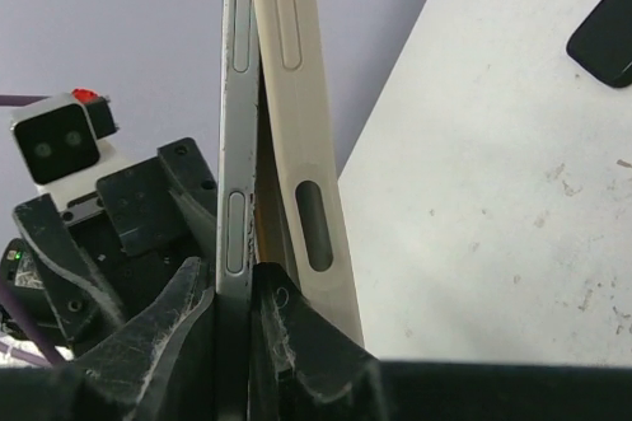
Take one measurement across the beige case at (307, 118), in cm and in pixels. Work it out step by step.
True size ≈ 1.2 cm
Edges: (271, 123), (329, 116)
Apparent size = √((329 - 271)² + (123 - 116)²) = 58 px
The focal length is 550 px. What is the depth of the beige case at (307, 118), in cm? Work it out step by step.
Depth = focal length × true size / apparent size = 550 × 1.2 / 58 = 11.4 cm
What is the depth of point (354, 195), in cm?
70.6
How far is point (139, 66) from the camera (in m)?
0.712
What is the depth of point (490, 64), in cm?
54.0
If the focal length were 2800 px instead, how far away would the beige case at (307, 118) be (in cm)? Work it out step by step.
Depth = focal length × true size / apparent size = 2800 × 1.2 / 58 = 57.9 cm
